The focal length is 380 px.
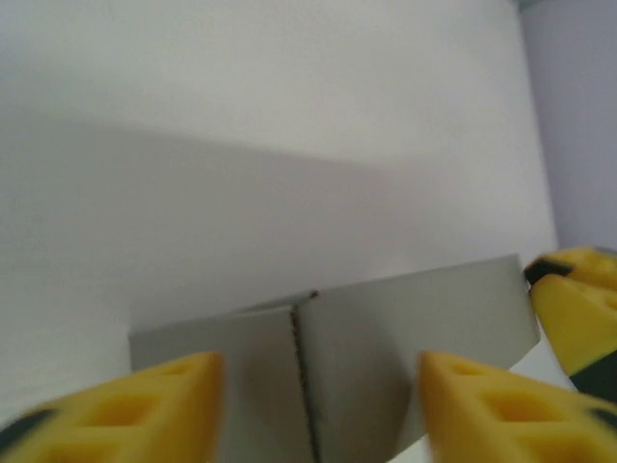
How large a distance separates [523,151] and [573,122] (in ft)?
0.517

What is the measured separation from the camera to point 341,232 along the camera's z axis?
24.6 cm

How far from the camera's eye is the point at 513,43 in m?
0.597

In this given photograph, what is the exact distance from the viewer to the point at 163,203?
0.543ft

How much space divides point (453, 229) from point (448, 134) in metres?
0.098

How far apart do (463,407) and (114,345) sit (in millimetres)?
128

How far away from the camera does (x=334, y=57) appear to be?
10.48 inches

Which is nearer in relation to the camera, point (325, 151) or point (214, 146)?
point (214, 146)

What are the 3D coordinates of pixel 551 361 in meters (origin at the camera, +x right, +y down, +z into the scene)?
(0.339, 0.178, 0.515)

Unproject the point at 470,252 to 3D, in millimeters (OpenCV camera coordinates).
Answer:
(167, 21, 381)

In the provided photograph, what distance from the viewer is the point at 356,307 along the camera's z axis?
0.318 ft

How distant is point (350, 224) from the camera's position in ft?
0.830

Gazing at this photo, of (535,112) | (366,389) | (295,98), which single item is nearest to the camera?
(366,389)

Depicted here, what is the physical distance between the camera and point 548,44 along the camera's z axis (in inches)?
25.68

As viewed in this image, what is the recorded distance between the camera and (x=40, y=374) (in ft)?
0.417

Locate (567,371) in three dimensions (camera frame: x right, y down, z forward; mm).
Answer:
(105, 56, 150)

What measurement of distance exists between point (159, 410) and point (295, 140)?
0.605ft

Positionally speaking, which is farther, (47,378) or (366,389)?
(47,378)

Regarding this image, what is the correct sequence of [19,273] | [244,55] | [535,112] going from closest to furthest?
[19,273], [244,55], [535,112]

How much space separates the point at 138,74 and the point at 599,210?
0.700 metres

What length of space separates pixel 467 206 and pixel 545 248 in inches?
10.56

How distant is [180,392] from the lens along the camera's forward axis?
0.072 metres
